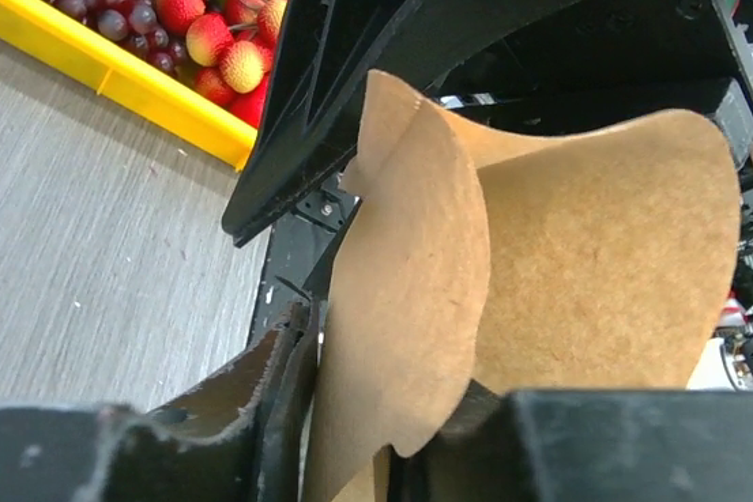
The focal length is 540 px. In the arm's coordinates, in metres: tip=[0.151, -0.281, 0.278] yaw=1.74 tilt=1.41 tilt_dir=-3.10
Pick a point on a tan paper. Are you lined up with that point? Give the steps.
Tan paper: at (505, 259)
Going straight down, the gripper lands at: (88, 435)
Offset right in the image ≈ -0.016 m (as if seen from straight overhead; perspective puts the point's pixel right of the landing spot)
Offset up in the image ≈ -0.015 m (as if seen from straight overhead; perspective puts the point's pixel above the landing spot)
Image right, in the arm's axes = (cos(yaw), sin(yaw)) = (cos(1.74), sin(1.74)) = (-0.168, 0.986)
Image up, in the arm's axes = (-sin(yaw), cos(yaw)) = (-0.986, -0.168)
Move = offset right · image right + offset up · image up = -0.016 · (-0.168, 0.986) + (-0.015) · (-0.986, -0.168) = (0.017, -0.013) m
Goal = tip + move = (0.151, -0.281) + (0.017, -0.013) = (0.168, -0.294) m
Distance to move = √(0.017² + (-0.013)²) = 0.021 m
Lined up (within 0.02 m)? 0.021 ≥ 0.02, so no
